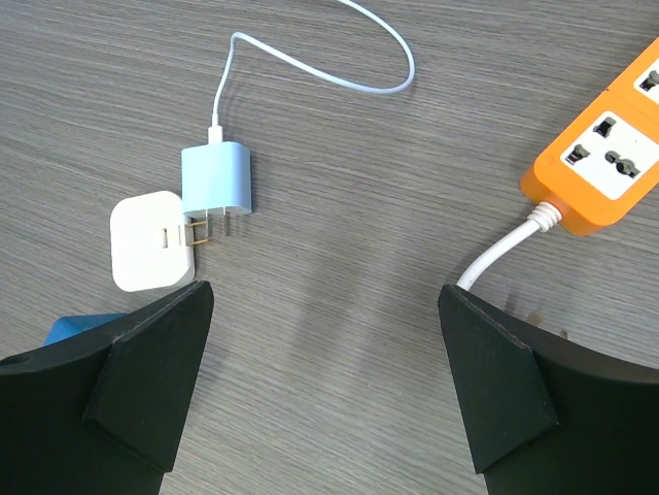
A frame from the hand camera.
Input: How far does the TCP still need to travel forward to reach the level of the orange socket strip seen at [598, 169]?
Output: 2.9 inches
Input: how much do we shift the wrist sideways to center the fingers on the orange socket strip seen at [598, 169]
Output: Right by 5.3 inches
Input: What is the depth gap between the gripper fingertips and the light blue plug seen at [216, 170], along the approach direction only?
Output: 4.5 inches
Input: I'm aiming for the light blue plug seen at [216, 170]: left or right from here?
Output: Left
